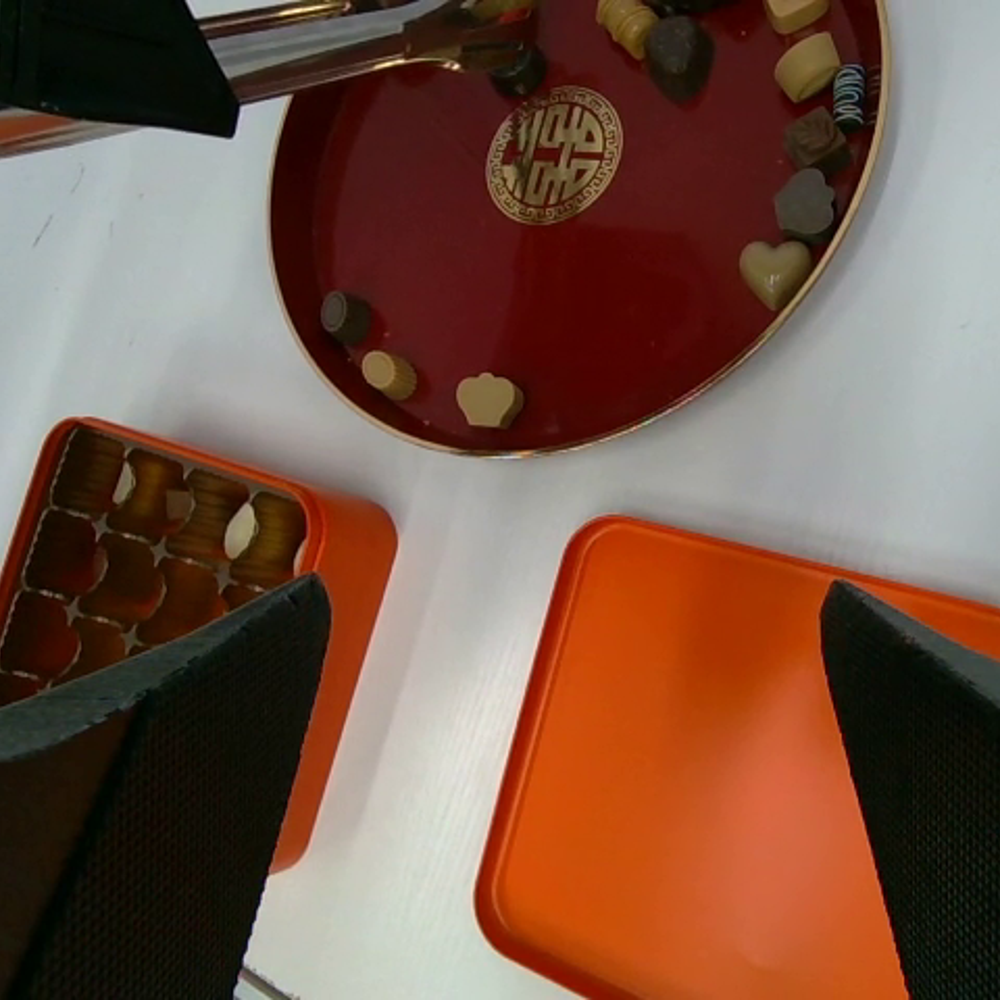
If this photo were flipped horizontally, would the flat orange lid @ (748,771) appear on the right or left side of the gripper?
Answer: left
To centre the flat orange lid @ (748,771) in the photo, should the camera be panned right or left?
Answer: right
